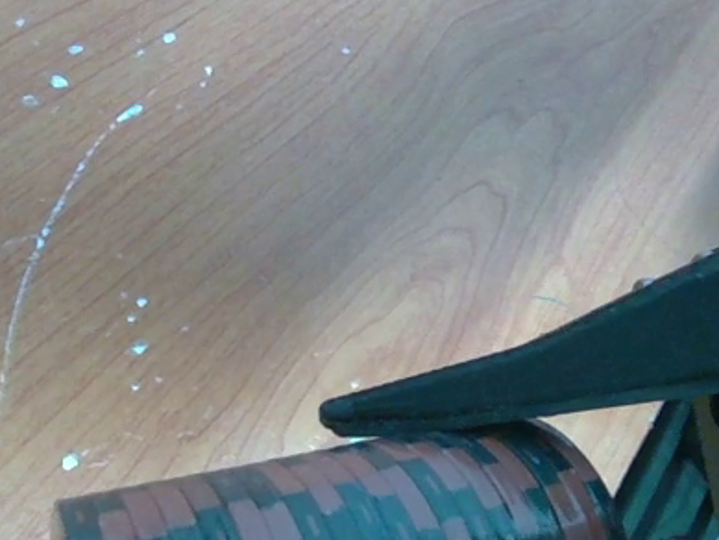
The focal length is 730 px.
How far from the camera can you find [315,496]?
0.271 feet

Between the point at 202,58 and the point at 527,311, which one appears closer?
the point at 202,58

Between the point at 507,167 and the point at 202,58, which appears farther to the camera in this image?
the point at 507,167

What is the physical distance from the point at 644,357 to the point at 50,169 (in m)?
0.192

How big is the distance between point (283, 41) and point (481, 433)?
0.221 m

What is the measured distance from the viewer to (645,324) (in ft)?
0.315

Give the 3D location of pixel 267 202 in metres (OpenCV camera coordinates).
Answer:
(-0.034, -0.025, 0.266)

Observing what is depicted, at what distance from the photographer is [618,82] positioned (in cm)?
39.9

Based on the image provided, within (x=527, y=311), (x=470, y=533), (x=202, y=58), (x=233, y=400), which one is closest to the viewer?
(x=470, y=533)

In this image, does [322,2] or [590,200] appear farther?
[590,200]

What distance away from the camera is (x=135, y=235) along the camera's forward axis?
0.236 meters

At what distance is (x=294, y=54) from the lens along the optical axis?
287mm

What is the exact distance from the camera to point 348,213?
28.5 cm

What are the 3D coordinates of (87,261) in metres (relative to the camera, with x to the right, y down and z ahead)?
(-0.087, -0.003, 0.225)

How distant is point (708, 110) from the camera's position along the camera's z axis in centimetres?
44.1

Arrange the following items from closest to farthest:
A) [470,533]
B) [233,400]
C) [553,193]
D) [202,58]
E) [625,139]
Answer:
[470,533] → [233,400] → [202,58] → [553,193] → [625,139]

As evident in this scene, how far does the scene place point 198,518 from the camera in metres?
0.076

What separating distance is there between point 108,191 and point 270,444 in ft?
0.333

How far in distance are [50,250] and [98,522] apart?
6.53 inches

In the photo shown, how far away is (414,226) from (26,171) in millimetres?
151

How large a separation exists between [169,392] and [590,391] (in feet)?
0.538

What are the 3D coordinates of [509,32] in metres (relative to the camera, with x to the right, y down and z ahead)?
(0.071, -0.113, 0.359)

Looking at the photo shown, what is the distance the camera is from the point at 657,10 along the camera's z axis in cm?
43.3
